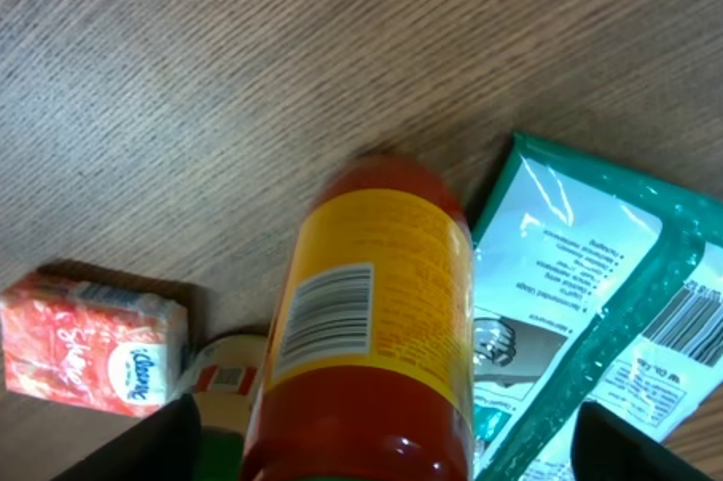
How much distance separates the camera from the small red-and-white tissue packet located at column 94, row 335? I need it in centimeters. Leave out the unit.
21.8

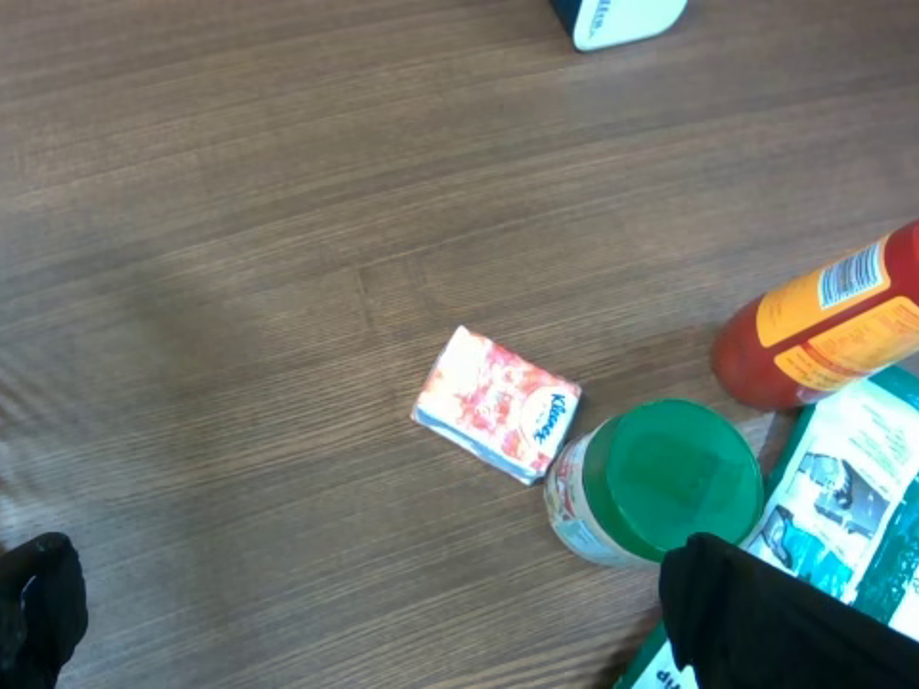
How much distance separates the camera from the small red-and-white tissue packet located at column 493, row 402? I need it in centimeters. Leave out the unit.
31.5

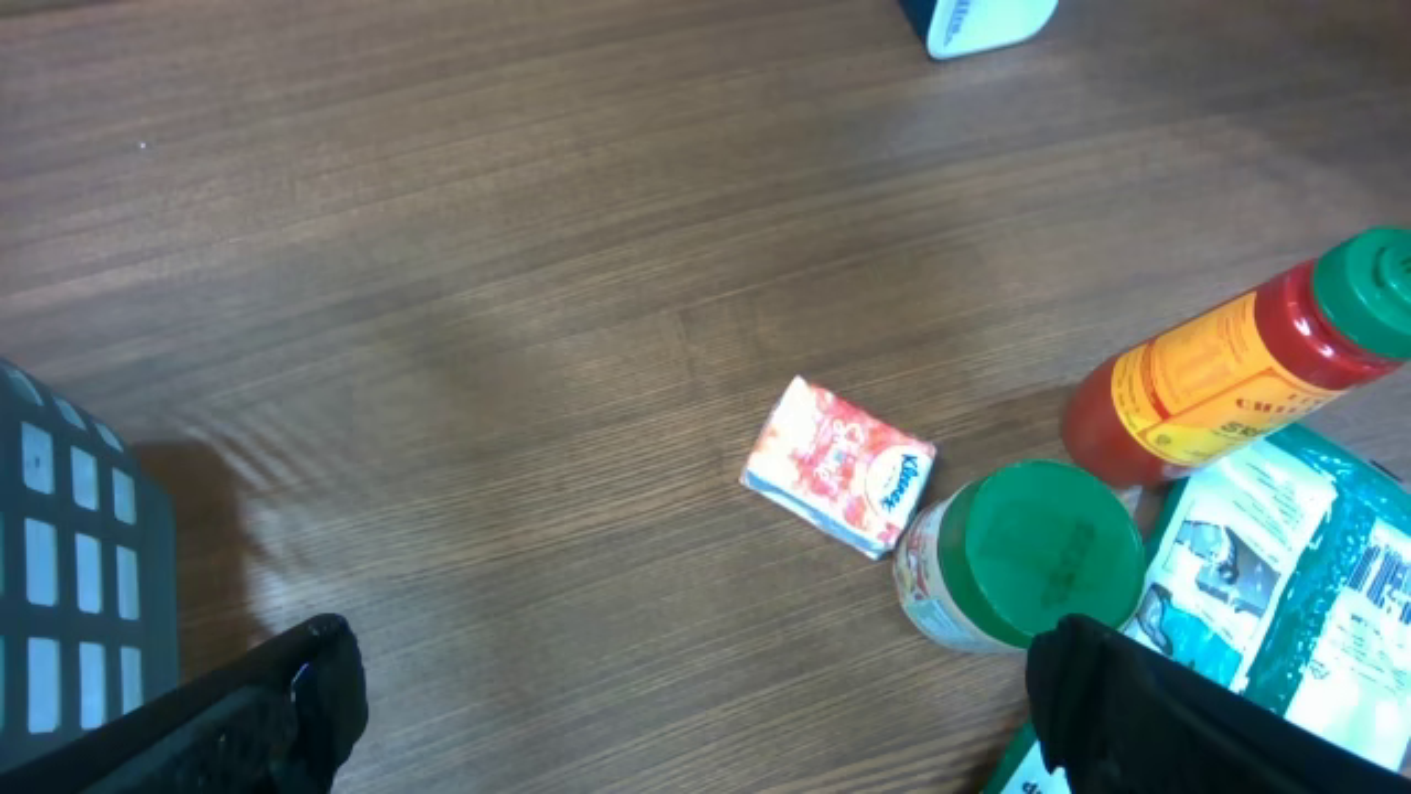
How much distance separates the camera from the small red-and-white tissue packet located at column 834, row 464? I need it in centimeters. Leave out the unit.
31.6

